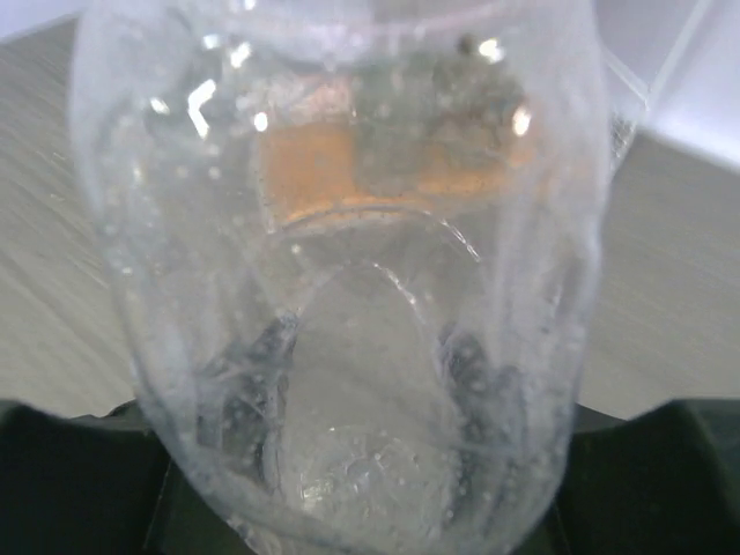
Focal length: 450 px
Prompt: How far from the camera would you say the point at (690, 131) is?
Response: 17.6 inches

Prompt: I want to know how far the point at (701, 323) is from the camera.
Response: 12.5 inches

Prompt: What's the camera depth reading for the point at (702, 20)?
Response: 14.9 inches

